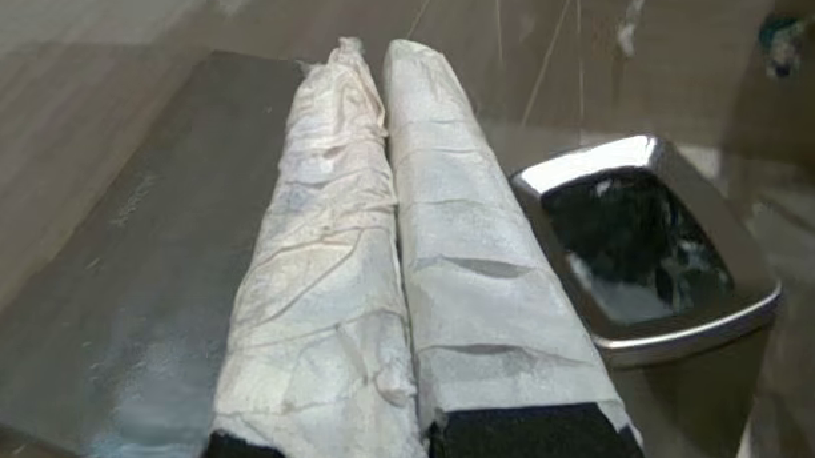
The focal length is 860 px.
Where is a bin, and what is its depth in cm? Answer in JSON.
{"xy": [650, 250], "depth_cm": 79.8}
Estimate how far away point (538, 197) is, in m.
0.789
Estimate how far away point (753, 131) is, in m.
1.112
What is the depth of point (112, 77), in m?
0.288
